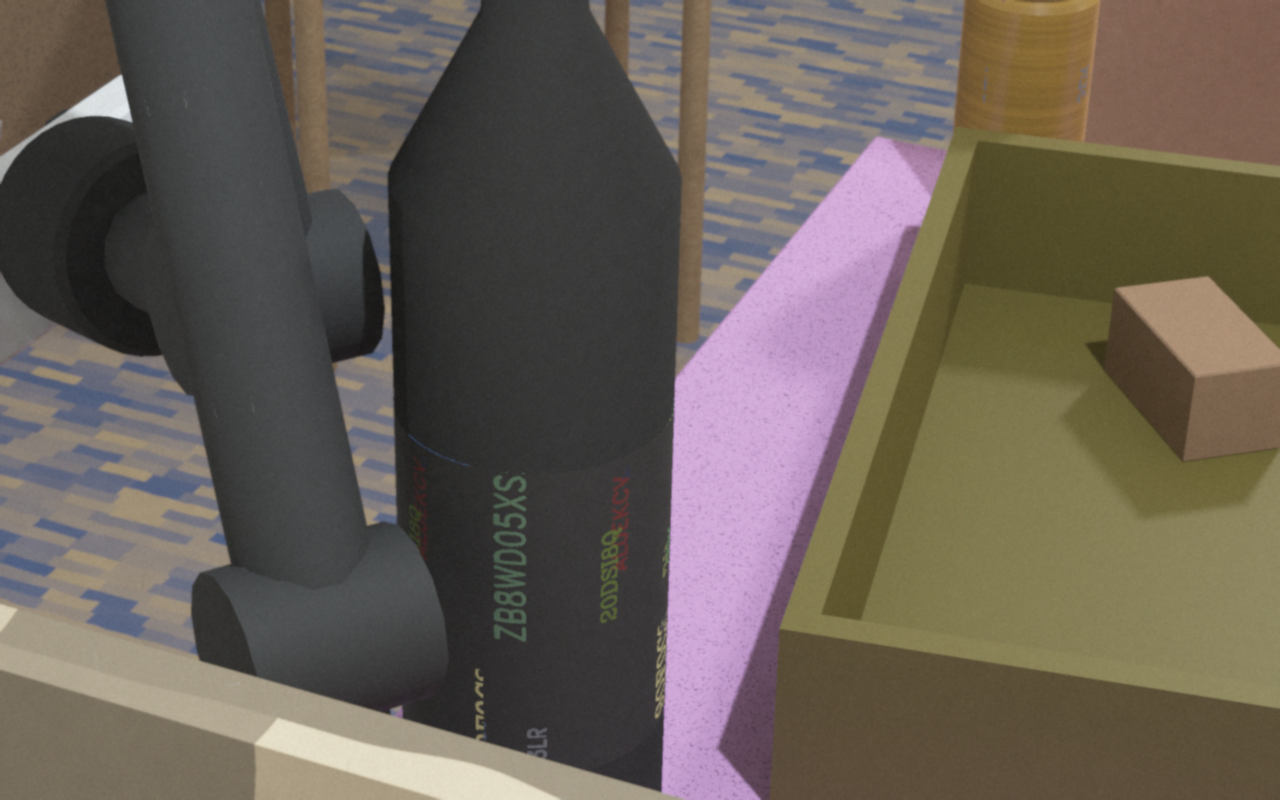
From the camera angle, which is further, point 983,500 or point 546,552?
point 983,500

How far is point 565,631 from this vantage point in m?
0.858

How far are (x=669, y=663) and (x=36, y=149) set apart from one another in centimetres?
29.1

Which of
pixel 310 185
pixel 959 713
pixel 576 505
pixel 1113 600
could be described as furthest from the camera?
pixel 310 185

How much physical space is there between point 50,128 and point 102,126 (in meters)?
0.022

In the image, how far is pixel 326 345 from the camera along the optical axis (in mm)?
796

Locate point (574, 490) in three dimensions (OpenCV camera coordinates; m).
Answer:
(-0.020, 0.027, 0.832)

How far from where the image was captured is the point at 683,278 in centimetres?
284.7

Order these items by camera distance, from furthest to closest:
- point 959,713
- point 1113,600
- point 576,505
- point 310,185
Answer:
1. point 310,185
2. point 1113,600
3. point 959,713
4. point 576,505

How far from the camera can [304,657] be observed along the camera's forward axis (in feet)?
2.556

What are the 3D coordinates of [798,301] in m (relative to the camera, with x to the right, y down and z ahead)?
(0.072, -0.044, 1.247)

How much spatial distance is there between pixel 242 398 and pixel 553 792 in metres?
0.261

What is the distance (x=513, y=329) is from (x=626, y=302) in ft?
0.113

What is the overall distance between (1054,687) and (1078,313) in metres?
0.381

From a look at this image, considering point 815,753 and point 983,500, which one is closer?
point 815,753

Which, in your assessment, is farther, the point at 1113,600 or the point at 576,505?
the point at 1113,600

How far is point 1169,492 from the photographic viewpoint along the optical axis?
43.69 inches

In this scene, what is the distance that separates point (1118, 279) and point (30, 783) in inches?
29.32

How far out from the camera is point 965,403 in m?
1.167

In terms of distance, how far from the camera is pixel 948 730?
0.903 meters

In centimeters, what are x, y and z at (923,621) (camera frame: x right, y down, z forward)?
(10.6, 8.3, 102.9)

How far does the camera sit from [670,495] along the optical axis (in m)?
0.874

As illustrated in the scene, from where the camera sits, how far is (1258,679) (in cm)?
100.2
